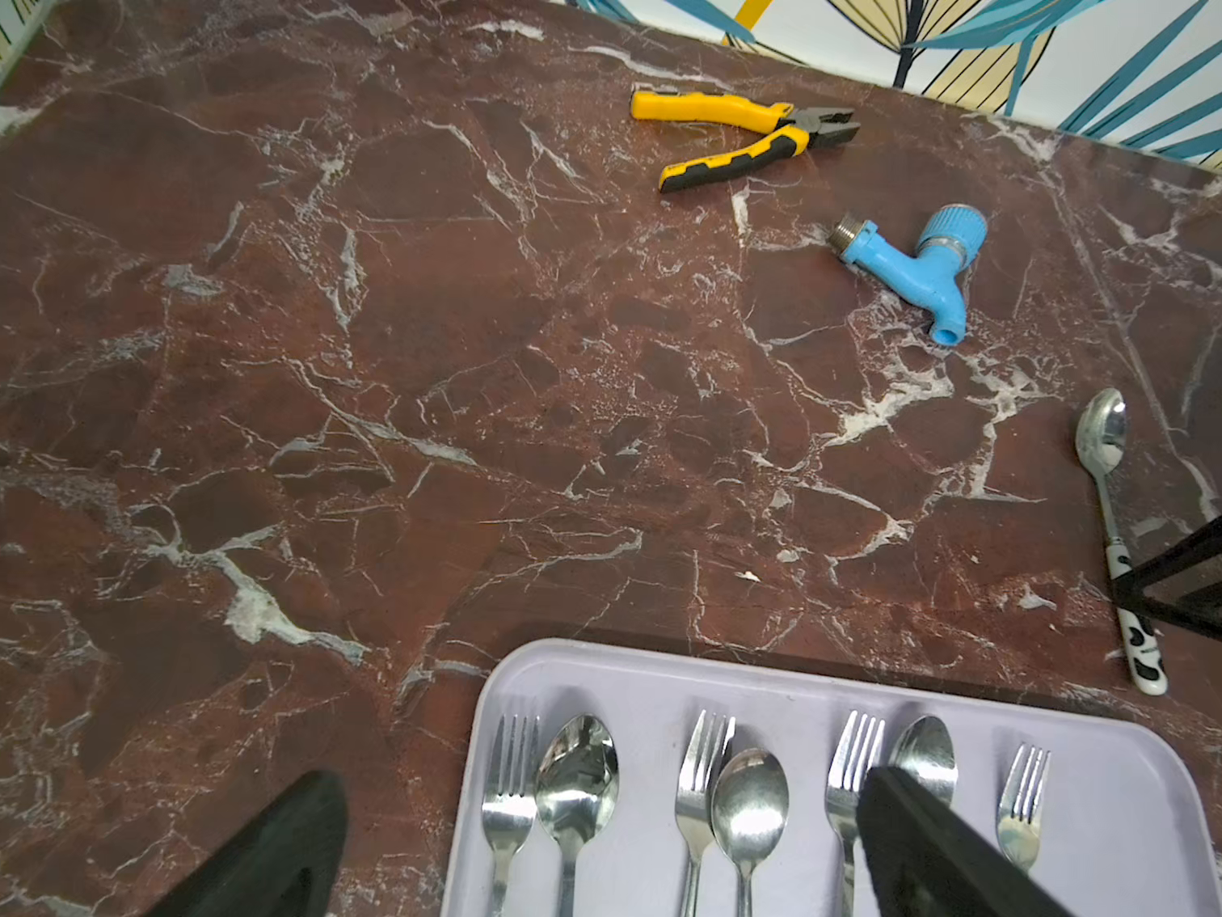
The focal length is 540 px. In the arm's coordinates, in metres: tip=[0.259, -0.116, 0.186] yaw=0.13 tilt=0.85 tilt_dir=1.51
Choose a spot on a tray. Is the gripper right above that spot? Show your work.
Tray: at (1137, 780)
Where the gripper would land: (525, 737)
Gap right in the picture: about 0.333 m
Gap up in the picture: about -0.025 m
Picture right, in the arm's axes = (cos(yaw), sin(yaw)) = (cos(0.13), sin(0.13)) = (0.992, 0.130)
Picture up, in the arm's axes = (-sin(yaw), cos(yaw)) = (-0.130, 0.992)
Move = gap right * picture right + gap up * picture up = 0.333 * (0.992, 0.130) + (-0.025) * (-0.130, 0.992) = (0.334, 0.018) m
New position = tip + move = (0.259, -0.116) + (0.334, 0.018) = (0.593, -0.098) m
Length of the move = sqrt(0.334^2 + 0.018^2) = 0.334 m
Lined up (within 0.02 m)? 0.334 >= 0.02, so no
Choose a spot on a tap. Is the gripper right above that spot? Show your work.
Tap: at (908, 261)
Where the gripper would land: (525, 737)
Gap right in the picture: about 0.244 m
Gap up in the picture: about 0.274 m
Picture right, in the arm's axes = (cos(yaw), sin(yaw)) = (cos(0.13), sin(0.13)) = (0.992, 0.130)
Picture up, in the arm's axes = (-sin(yaw), cos(yaw)) = (-0.130, 0.992)
Move = gap right * picture right + gap up * picture up = 0.244 * (0.992, 0.130) + 0.274 * (-0.130, 0.992) = (0.206, 0.304) m
New position = tip + move = (0.259, -0.116) + (0.206, 0.304) = (0.465, 0.188) m
Length of the move = sqrt(0.206^2 + 0.304^2) = 0.367 m
Lined up (within 0.02 m)? 0.367 >= 0.02, so no
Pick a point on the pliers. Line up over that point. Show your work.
Pliers: at (779, 146)
Where the gripper would land: (525, 737)
Gap right in the picture: about 0.166 m
Gap up in the picture: about 0.366 m
Picture right, in the arm's axes = (cos(yaw), sin(yaw)) = (cos(0.13), sin(0.13)) = (0.992, 0.130)
Picture up, in the arm's axes = (-sin(yaw), cos(yaw)) = (-0.130, 0.992)
Move = gap right * picture right + gap up * picture up = 0.166 * (0.992, 0.130) + 0.366 * (-0.130, 0.992) = (0.117, 0.385) m
New position = tip + move = (0.259, -0.116) + (0.117, 0.385) = (0.376, 0.269) m
Length of the move = sqrt(0.117^2 + 0.385^2) = 0.402 m
Lined up before moving (within 0.02 m)? 0.402 >= 0.02, so no
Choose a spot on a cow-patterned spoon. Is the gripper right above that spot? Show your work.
Cow-patterned spoon: at (1103, 432)
Where the gripper would land: (525, 737)
Gap right in the picture: about 0.366 m
Gap up in the picture: about 0.166 m
Picture right, in the arm's axes = (cos(yaw), sin(yaw)) = (cos(0.13), sin(0.13)) = (0.992, 0.130)
Picture up, in the arm's axes = (-sin(yaw), cos(yaw)) = (-0.130, 0.992)
Move = gap right * picture right + gap up * picture up = 0.366 * (0.992, 0.130) + 0.166 * (-0.130, 0.992) = (0.341, 0.212) m
New position = tip + move = (0.259, -0.116) + (0.341, 0.212) = (0.600, 0.096) m
Length of the move = sqrt(0.341^2 + 0.212^2) = 0.402 m
Lined up (within 0.02 m)? 0.402 >= 0.02, so no
